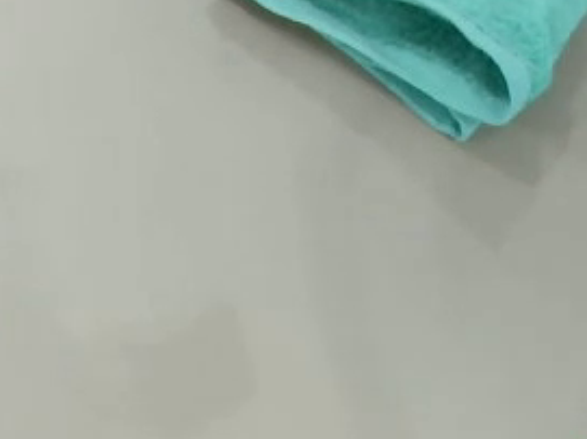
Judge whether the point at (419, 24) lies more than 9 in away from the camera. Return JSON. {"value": true}
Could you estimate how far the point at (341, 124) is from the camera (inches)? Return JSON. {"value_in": 14.5}
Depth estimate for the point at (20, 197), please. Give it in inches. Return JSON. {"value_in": 13.4}
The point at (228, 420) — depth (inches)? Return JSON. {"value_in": 12.6}
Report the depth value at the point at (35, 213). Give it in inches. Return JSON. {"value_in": 13.3}
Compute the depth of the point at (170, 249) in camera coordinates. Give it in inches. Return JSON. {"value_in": 13.4}
